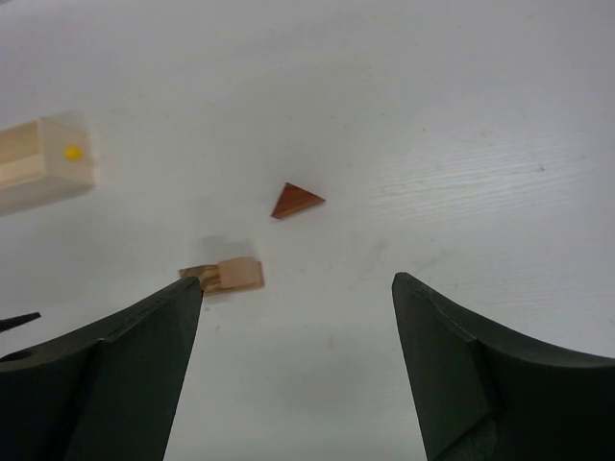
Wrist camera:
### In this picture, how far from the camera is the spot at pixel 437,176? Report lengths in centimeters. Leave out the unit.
40.1

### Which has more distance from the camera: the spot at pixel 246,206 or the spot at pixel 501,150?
spot at pixel 246,206

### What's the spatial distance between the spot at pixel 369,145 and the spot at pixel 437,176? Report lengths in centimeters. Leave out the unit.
8.1

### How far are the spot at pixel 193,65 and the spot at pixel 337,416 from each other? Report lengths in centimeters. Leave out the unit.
45.3

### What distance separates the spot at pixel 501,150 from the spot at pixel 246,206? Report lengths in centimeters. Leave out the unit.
28.4

